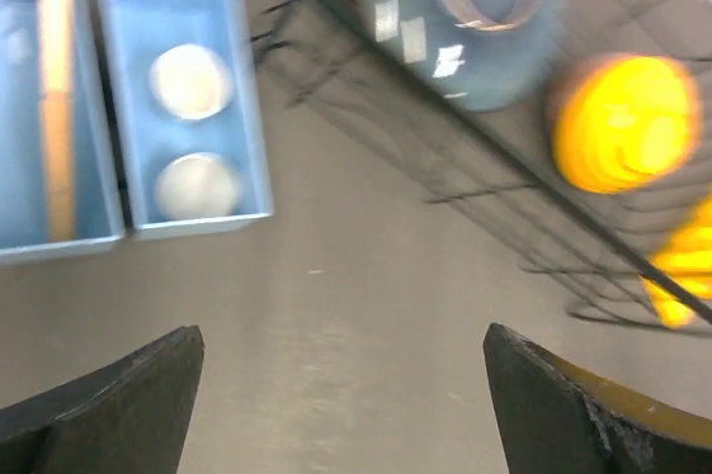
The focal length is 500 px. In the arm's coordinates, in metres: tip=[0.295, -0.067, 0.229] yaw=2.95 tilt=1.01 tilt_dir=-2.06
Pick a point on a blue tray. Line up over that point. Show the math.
Blue tray: pixel (155, 10)
Going straight down, the gripper lands at: (212, 322)
Offset right in the image ≈ -0.044 m
Offset up in the image ≈ 0.218 m
Image right, in the arm's axes = (cos(yaw), sin(yaw)) = (cos(2.95), sin(2.95)) = (-0.982, 0.190)
Image up, in the arm's axes = (-sin(yaw), cos(yaw)) = (-0.190, -0.982)
Move = offset right × image right + offset up × image up = -0.044 × (-0.982, 0.190) + 0.218 × (-0.190, -0.982) = (0.002, -0.222) m
Target = tip + move = (0.295, -0.067) + (0.002, -0.222) = (0.297, -0.289) m
Length of the move = √(0.002² + (-0.222)²) = 0.222 m
Lined up before moving (within 0.02 m)? 0.222 ≥ 0.02, so no
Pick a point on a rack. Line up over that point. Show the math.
Rack: pixel (474, 162)
Going straight down, the gripper lands at: (212, 322)
Offset right in the image ≈ 0.231 m
Offset up in the image ≈ 0.142 m
Image right, in the arm's axes = (cos(yaw), sin(yaw)) = (cos(2.95), sin(2.95)) = (-0.982, 0.190)
Image up, in the arm's axes = (-sin(yaw), cos(yaw)) = (-0.190, -0.982)
Move = offset right × image right + offset up × image up = 0.231 × (-0.982, 0.190) + 0.142 × (-0.190, -0.982) = (-0.254, -0.096) m
Target = tip + move = (0.295, -0.067) + (-0.254, -0.096) = (0.041, -0.163) m
Length of the move = √((-0.254)² + (-0.096)²) = 0.272 m
Lined up before moving (within 0.02 m)? 0.272 ≥ 0.02, so no
